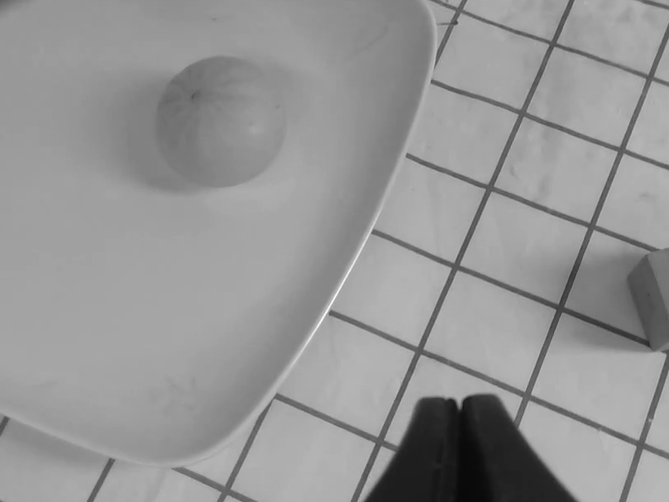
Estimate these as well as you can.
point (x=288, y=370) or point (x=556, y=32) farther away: point (x=556, y=32)
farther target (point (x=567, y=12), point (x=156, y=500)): point (x=567, y=12)
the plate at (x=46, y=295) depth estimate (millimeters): 338
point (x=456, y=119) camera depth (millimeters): 346
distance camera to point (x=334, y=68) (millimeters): 352
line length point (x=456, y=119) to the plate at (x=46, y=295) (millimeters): 195
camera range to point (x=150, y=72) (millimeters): 367
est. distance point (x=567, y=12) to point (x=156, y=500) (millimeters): 286
